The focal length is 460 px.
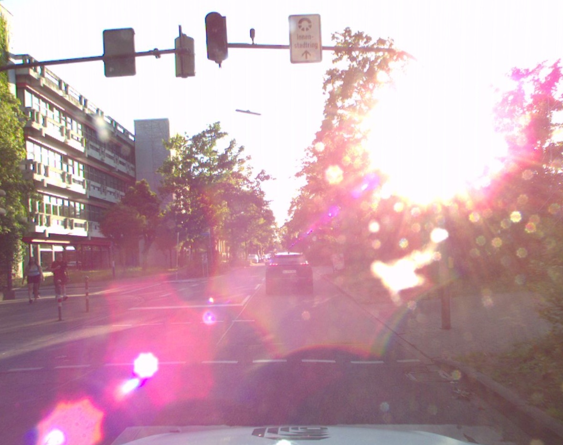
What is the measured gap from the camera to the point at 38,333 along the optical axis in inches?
387

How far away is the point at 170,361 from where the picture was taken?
22.1 feet

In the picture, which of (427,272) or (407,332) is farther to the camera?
(427,272)

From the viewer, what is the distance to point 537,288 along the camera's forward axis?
4.25m

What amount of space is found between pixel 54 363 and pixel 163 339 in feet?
6.47

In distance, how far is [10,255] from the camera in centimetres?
1872

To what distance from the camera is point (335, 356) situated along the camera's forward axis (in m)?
6.77

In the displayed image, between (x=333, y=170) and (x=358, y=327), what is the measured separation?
18207mm

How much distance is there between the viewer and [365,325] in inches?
375

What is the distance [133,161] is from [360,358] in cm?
6447

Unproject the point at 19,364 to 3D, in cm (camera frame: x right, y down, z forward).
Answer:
(-405, 217, 706)

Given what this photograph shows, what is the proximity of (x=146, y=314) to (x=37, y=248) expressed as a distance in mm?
31863

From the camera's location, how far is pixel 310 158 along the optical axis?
167ft

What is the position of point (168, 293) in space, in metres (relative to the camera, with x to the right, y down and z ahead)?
(-4.76, 3.00, 19.41)

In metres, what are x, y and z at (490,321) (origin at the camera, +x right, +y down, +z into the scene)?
(4.09, 1.92, 8.93)

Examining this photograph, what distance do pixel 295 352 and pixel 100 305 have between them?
10391mm

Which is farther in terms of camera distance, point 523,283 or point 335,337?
point 335,337

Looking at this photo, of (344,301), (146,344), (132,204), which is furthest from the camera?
(132,204)

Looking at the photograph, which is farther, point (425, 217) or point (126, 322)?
point (425, 217)

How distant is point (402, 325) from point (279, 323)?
2.59 metres

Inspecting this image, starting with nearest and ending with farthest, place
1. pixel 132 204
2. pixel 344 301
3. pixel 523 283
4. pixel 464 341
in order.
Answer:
pixel 523 283 < pixel 464 341 < pixel 344 301 < pixel 132 204

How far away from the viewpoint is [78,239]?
46.4 metres

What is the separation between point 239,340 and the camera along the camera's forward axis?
8.14 m
